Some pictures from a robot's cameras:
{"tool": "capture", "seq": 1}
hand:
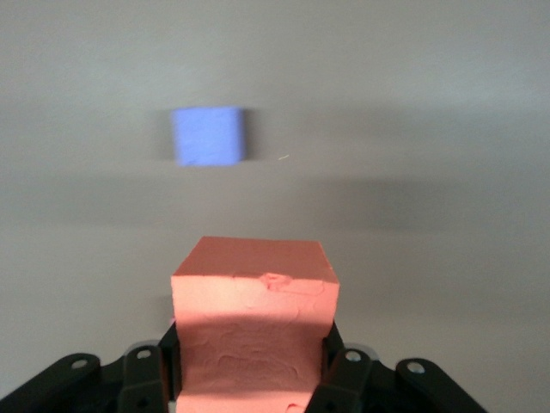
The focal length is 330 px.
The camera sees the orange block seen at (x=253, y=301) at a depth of 0.127 m.
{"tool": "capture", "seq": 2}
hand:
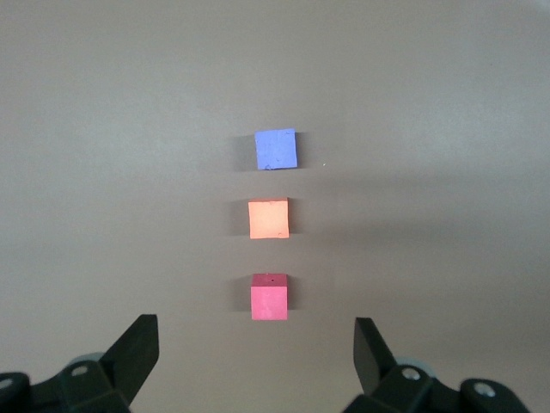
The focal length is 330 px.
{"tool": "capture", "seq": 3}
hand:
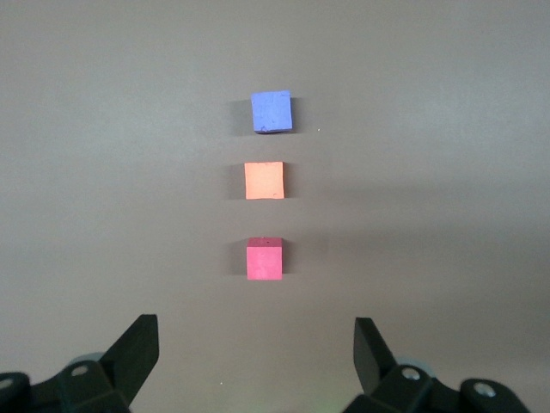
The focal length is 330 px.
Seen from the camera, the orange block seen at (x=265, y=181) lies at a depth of 0.545 m.
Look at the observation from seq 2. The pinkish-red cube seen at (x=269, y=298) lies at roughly 0.555 m from the camera.
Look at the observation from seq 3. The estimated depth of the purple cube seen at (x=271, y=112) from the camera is 0.530 m.
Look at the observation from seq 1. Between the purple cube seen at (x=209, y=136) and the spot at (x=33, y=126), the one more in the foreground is the purple cube seen at (x=209, y=136).
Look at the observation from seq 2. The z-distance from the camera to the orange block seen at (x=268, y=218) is 0.531 m.
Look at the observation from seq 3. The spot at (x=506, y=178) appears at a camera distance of 0.608 m.
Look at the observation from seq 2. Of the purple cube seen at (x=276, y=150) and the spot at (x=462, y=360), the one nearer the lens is the purple cube seen at (x=276, y=150).
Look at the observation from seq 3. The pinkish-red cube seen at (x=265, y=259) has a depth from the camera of 0.570 m.
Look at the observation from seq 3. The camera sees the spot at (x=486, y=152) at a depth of 0.600 m.
